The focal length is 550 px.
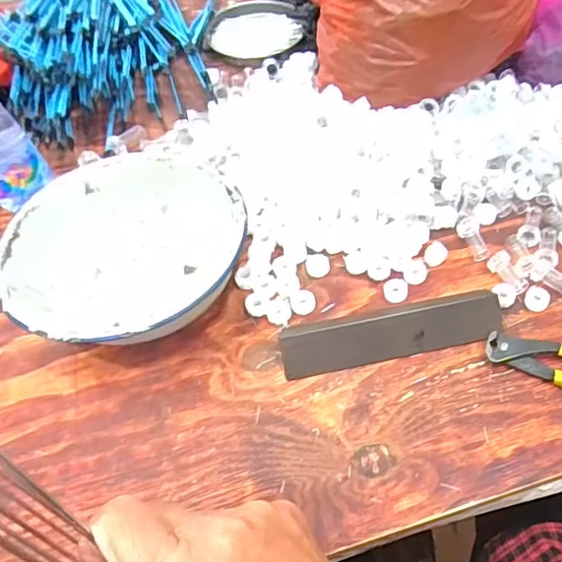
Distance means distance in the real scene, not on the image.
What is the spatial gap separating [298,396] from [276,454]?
53 millimetres

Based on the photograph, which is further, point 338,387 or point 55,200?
point 55,200

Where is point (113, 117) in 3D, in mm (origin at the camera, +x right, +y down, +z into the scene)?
(-182, -184, 729)

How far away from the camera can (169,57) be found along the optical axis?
782 mm

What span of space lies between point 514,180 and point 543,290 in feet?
0.446

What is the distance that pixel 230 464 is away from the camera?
0.444 meters

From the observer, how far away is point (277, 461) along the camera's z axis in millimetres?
436

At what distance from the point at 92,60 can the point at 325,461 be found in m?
0.550

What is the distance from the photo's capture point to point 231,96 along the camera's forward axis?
716 millimetres

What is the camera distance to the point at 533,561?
1.552ft

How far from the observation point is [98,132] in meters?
0.746

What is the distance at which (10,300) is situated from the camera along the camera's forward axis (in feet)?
1.702

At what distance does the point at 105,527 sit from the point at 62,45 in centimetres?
63.2

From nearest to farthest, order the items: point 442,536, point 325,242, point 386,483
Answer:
point 386,483, point 325,242, point 442,536

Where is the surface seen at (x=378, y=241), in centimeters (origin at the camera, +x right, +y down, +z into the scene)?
(10.0, -3.7, 54.2)

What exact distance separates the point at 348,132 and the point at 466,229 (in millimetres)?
164

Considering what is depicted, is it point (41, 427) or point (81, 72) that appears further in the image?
point (81, 72)

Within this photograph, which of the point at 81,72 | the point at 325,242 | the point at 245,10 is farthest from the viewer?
the point at 245,10

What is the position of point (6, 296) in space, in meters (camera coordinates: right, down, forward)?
(-0.218, 0.018, 0.518)

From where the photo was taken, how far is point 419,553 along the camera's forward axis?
97.7 centimetres

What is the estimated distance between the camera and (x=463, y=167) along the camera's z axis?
564mm

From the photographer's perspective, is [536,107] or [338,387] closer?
[338,387]

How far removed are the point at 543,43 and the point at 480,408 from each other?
43.4 cm
